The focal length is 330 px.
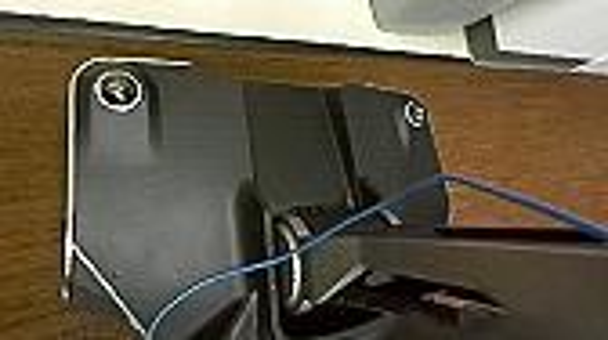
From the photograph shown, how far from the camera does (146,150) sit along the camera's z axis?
1.425 feet

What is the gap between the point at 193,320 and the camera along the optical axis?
1.339ft

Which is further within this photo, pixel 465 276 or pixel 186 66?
pixel 186 66

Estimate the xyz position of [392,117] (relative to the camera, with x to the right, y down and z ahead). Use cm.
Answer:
(17.9, -10.5, 66.1)

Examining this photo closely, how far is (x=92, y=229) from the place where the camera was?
385 millimetres

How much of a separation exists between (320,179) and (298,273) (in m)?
0.222

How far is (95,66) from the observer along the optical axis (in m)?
0.424

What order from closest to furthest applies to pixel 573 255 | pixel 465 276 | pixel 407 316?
pixel 573 255 → pixel 465 276 → pixel 407 316

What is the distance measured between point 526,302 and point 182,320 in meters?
0.364

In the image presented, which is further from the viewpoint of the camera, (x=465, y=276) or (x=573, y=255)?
(x=465, y=276)

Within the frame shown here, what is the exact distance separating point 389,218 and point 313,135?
8.48 inches

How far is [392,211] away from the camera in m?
0.594

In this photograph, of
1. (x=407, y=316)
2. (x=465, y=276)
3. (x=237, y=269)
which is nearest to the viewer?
(x=465, y=276)

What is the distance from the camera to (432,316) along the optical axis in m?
0.310

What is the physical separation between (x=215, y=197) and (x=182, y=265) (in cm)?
9.7

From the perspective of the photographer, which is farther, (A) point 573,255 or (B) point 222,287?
(B) point 222,287

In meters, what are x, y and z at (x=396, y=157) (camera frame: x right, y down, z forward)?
(0.180, -0.024, 0.638)

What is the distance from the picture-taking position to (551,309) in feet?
0.646

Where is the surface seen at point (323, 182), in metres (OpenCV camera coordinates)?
(0.036, 0.023, 0.581)

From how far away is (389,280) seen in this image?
1.225 feet

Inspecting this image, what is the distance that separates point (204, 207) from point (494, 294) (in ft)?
1.133

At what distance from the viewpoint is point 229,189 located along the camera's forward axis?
46.5cm

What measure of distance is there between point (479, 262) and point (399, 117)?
0.461 m
